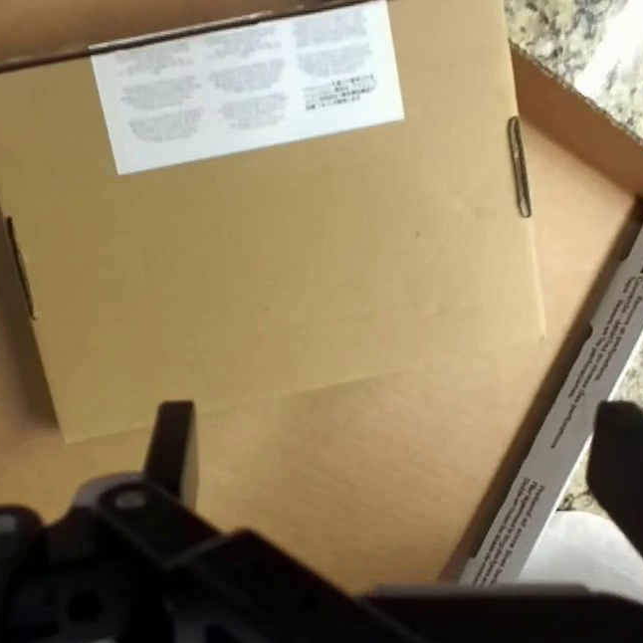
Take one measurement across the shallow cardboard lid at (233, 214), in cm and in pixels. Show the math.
Physical span ≈ 22.0 cm
Endpoints: (19, 256), (510, 161)
Span in the image = √((510 - 19)² + (256 - 161)²) = 500 px
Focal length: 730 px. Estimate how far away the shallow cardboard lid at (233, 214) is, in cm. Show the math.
Depth = focal length · physical span / span in the image = 730 · 22.0 / 500 = 32.1 cm
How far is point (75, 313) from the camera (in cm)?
32.0
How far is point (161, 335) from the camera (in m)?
0.326
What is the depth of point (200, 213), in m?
0.319
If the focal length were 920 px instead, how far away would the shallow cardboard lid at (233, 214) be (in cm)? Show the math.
Depth = focal length · physical span / span in the image = 920 · 22.0 / 500 = 40.5 cm
